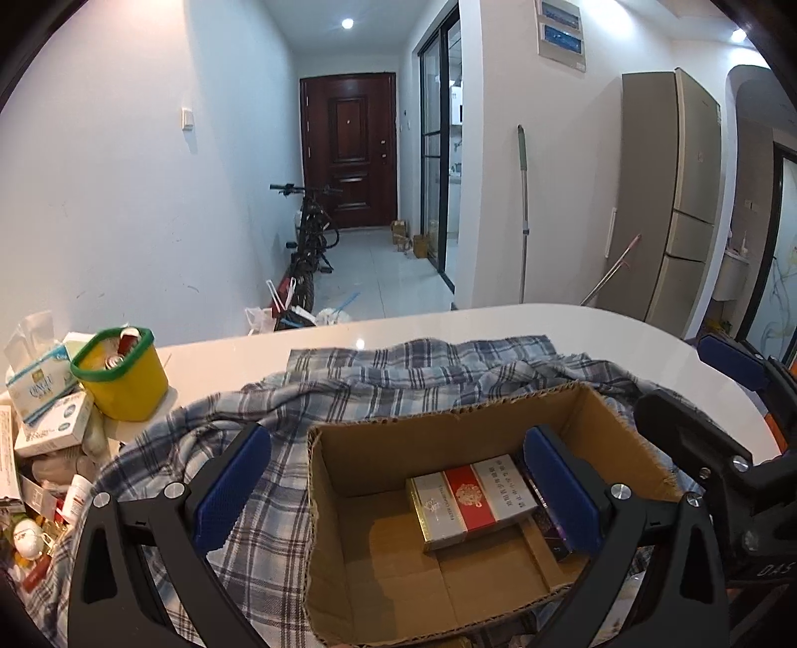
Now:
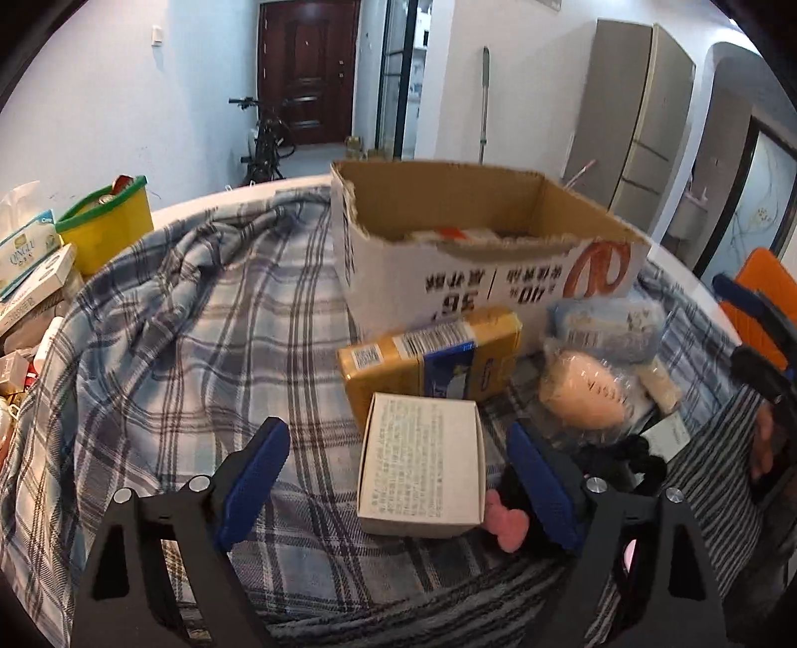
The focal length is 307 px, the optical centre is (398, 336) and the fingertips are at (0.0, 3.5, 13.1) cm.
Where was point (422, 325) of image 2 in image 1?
out of view
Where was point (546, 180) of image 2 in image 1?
[583, 390]
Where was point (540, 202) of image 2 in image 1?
[576, 412]
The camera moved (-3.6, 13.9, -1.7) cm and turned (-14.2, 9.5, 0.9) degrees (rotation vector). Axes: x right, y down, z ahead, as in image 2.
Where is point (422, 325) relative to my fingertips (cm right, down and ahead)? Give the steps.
In image 1: out of view, so can't triangulate
Depth by eye ≈ 14.4 cm
Right of the camera = (x - centre x) * depth / focal length = (422 - 398) * 14.4 / 307 = 1.1 cm
Down from the camera = (y - centre y) * depth / focal length = (325 - 336) * 14.4 / 307 = -0.5 cm
Offset = (right, down, depth) - fingertips = (1.1, -0.5, 14.4) - (0.0, 3.5, 13.1) = (1.1, -4.0, 1.3) cm
If I closed now, would that point be between the fingertips? no
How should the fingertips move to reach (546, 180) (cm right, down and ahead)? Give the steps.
In image 1: (583, 390)
Lens distortion: too large to triangulate
Depth by eye ≈ 24.9 cm
Right of the camera ≈ 14.6 cm
Down from the camera ≈ -15.4 cm
Offset = (right, down, depth) - fingertips = (14.6, -15.4, 24.9) - (0.0, 3.5, 13.1) = (14.6, -18.9, 11.8) cm
If I closed now, would that point be between the fingertips? no
